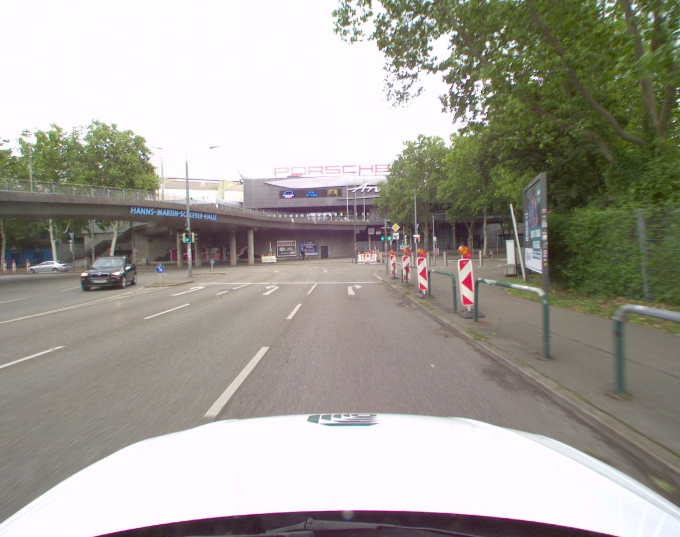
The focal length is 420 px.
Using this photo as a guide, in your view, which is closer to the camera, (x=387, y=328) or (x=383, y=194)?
(x=387, y=328)

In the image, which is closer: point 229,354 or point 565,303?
point 229,354

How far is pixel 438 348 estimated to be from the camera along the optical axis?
6.79 meters

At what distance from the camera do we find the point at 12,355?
6576 mm

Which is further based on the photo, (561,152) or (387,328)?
(561,152)

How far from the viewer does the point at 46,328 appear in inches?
351

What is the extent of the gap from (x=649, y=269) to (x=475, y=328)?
14.2ft

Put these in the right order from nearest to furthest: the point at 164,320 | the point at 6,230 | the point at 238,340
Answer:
1. the point at 238,340
2. the point at 164,320
3. the point at 6,230

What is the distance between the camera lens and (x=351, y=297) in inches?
577

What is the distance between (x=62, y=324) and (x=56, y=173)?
5846 centimetres

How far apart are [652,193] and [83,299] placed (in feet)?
62.2

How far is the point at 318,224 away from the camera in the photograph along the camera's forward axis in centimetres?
6825

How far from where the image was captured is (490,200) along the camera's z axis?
56475 mm

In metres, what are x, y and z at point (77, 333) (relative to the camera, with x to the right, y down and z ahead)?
(-5.18, 1.26, 8.39)

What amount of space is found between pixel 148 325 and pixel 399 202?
2281 inches

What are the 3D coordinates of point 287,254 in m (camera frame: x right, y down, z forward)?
(-8.69, -2.43, 69.73)

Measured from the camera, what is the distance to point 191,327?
8.91m

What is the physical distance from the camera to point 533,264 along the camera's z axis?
13245mm

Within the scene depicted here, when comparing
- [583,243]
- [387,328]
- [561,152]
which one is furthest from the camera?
[561,152]

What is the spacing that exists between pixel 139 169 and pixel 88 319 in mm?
59226

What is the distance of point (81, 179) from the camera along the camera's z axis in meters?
55.2

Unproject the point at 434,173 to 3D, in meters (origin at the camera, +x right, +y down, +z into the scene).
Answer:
(13.80, -13.74, 61.87)

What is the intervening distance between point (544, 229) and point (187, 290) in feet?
44.5
